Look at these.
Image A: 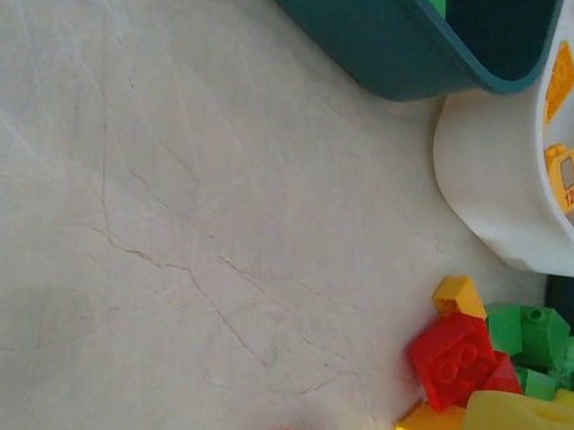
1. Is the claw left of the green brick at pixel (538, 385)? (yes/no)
yes
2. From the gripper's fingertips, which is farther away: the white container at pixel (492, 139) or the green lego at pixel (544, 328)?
green lego
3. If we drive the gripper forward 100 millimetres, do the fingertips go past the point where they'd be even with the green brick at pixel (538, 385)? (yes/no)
no
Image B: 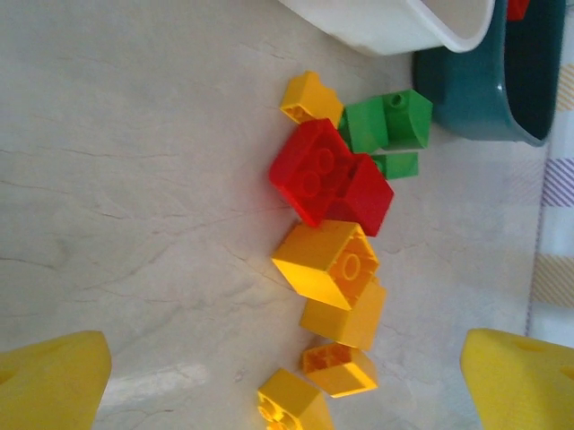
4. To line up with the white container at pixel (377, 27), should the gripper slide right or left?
right
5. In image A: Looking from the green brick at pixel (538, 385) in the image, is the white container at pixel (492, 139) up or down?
up
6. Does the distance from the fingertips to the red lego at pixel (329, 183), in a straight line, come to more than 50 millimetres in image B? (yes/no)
yes
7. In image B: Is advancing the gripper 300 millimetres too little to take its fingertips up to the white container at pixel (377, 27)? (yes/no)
no
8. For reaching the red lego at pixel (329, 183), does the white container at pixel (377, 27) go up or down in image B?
down
